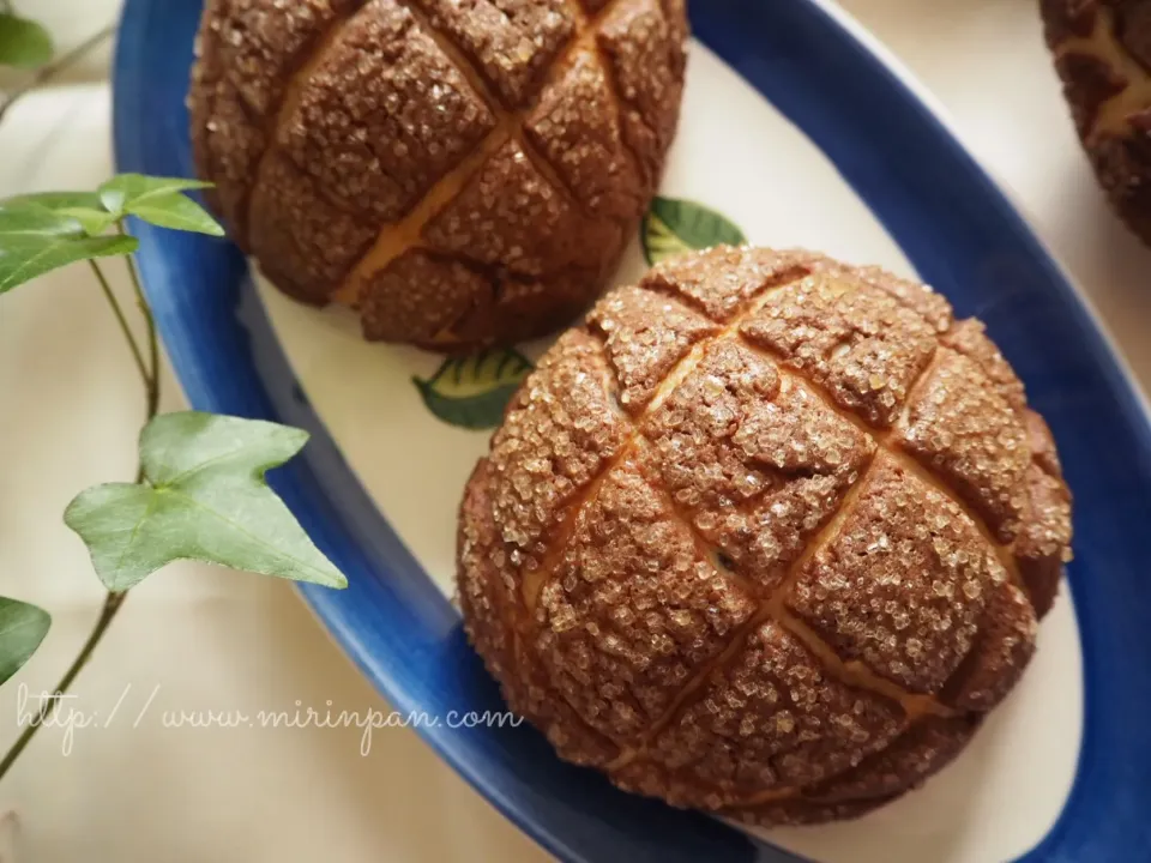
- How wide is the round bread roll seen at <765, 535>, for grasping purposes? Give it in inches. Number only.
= 3.7
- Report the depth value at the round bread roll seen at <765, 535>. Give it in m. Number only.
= 0.225
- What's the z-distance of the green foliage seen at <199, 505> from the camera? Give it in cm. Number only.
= 22.3
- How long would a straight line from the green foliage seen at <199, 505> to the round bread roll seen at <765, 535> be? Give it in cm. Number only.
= 8.9
